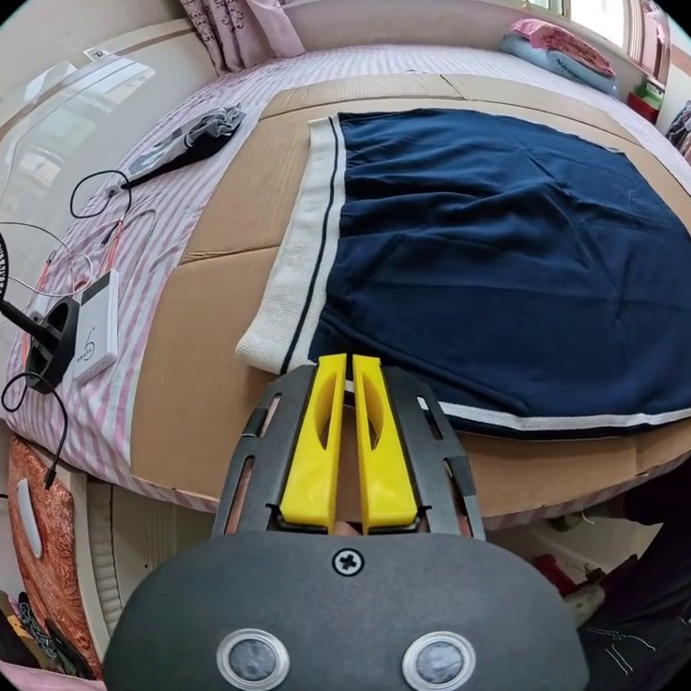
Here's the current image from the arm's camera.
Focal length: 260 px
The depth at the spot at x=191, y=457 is 31.6 cm.
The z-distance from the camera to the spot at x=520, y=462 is 26.0 cm.
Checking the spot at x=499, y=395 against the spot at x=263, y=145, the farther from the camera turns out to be the spot at x=263, y=145.
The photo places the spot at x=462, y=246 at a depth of 36.0 cm.
